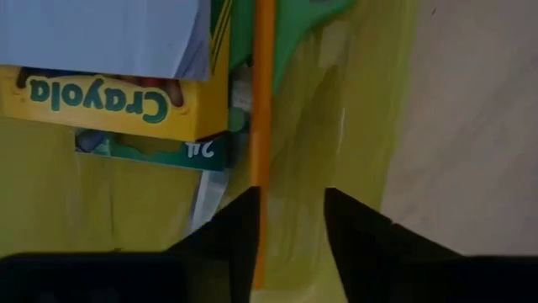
Q1. aim check on the pouch at [294, 240], tolerance 20 millimetres
A1. no

Q2. Say how far the tool tip is from the orange pencil at [262, 126]. In millimeters, please. No need to be exact.
A2. 33

Q3. What is the fingertip distance to the Crayola crayon box at [110, 100] in millimeters? No need to be exact.
A3. 77

Q4. Is the pale blue notepad at [100, 34] on the left or right of the gripper as seen in the photo?
A4. left

